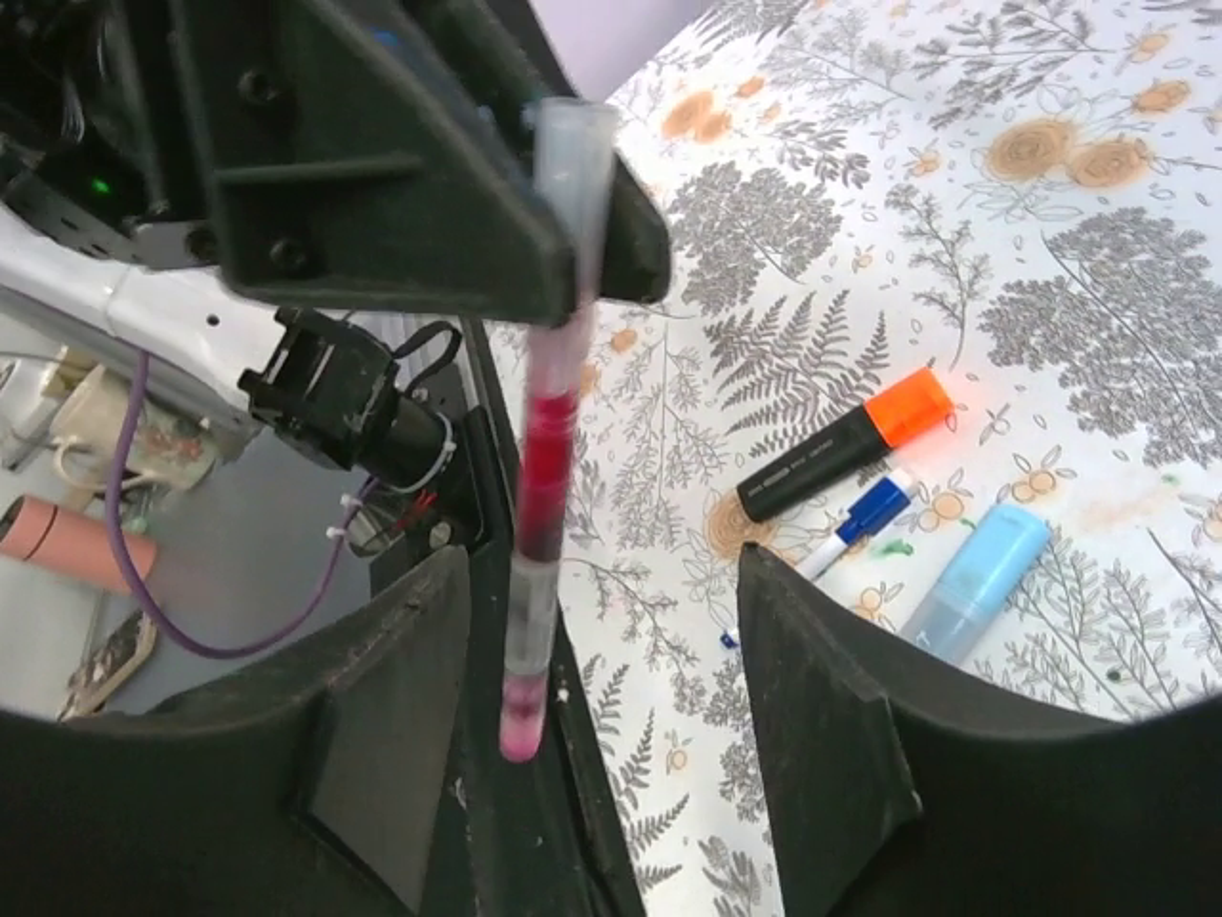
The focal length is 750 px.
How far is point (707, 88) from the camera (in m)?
0.580
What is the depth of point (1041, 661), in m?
0.269
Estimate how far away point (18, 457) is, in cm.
122.5
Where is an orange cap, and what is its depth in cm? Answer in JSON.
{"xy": [902, 411], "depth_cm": 33.3}
